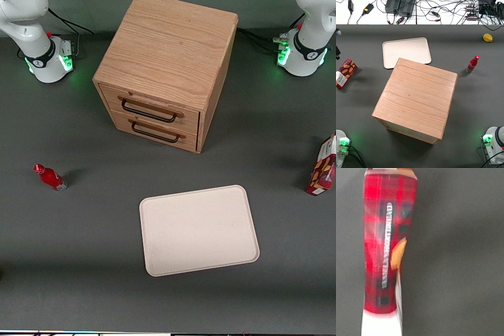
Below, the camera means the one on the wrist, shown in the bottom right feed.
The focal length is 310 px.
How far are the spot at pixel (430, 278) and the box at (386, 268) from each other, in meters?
0.131 m

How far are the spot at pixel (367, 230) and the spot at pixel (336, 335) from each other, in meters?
0.199 m

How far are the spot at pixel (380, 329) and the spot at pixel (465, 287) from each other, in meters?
0.145 m

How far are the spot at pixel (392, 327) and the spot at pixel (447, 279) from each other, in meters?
0.120 m

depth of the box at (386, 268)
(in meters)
0.254 m

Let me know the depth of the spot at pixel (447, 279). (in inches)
15.0 in

